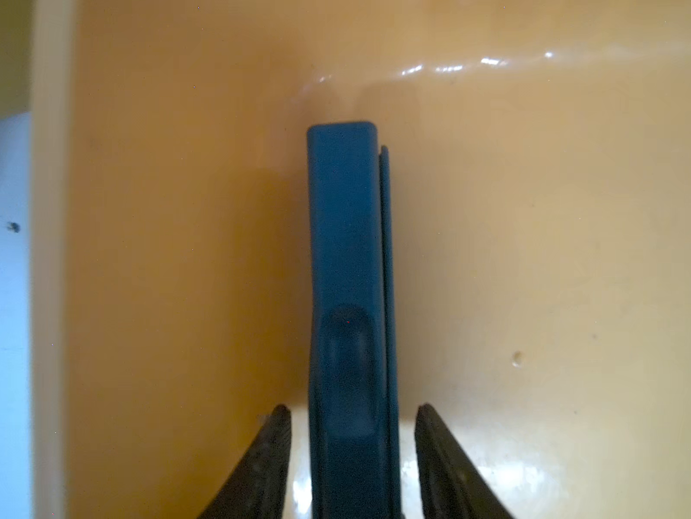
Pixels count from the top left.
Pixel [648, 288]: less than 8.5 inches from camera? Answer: Yes
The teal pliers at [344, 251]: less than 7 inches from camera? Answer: Yes
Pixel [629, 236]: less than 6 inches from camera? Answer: Yes
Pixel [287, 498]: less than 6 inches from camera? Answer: Yes
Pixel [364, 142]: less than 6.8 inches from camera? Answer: Yes
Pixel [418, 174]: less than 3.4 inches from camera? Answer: No
